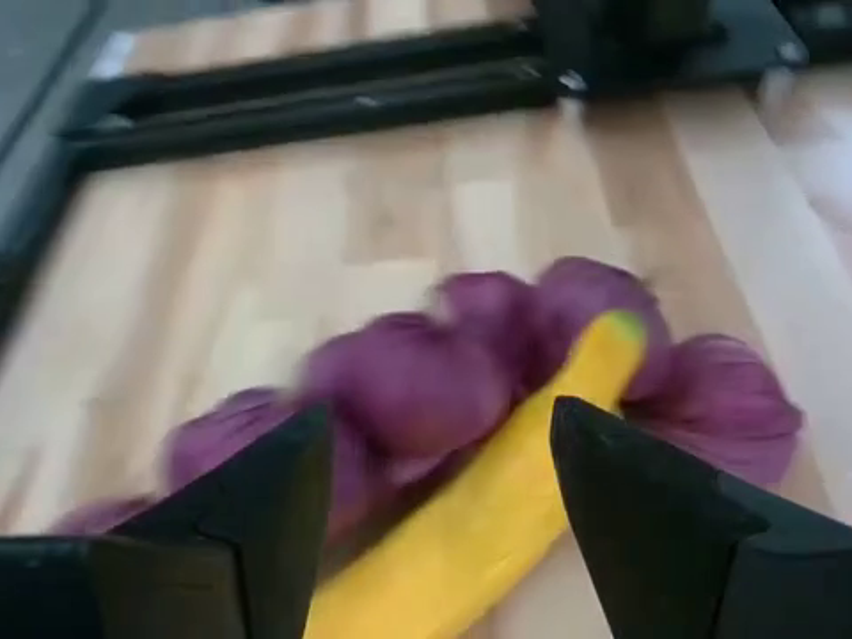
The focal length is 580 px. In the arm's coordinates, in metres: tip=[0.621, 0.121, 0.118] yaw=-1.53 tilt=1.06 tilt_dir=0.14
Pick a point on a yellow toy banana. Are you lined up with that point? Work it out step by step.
Yellow toy banana: at (490, 497)
Where the gripper would land, going straight down: (474, 563)
Error right in the picture ≈ 0.008 m
Error up in the picture ≈ 0.017 m
Picture right, in the arm's axes = (cos(yaw), sin(yaw)) = (cos(-1.53), sin(-1.53)) = (0.041, -0.999)
Picture up, in the arm's axes = (-sin(yaw), cos(yaw)) = (0.999, 0.041)
Move = error right * picture right + error up * picture up = 0.008 * (0.041, -0.999) + 0.017 * (0.999, 0.041) = (0.017, -0.007) m
Target = tip + move = (0.621, 0.121) + (0.017, -0.007) = (0.638, 0.114) m
Length of the move = sqrt(0.017^2 + (-0.007)^2) = 0.018 m
Lined up (within 0.02 m)? 0.018 < 0.02, so yes
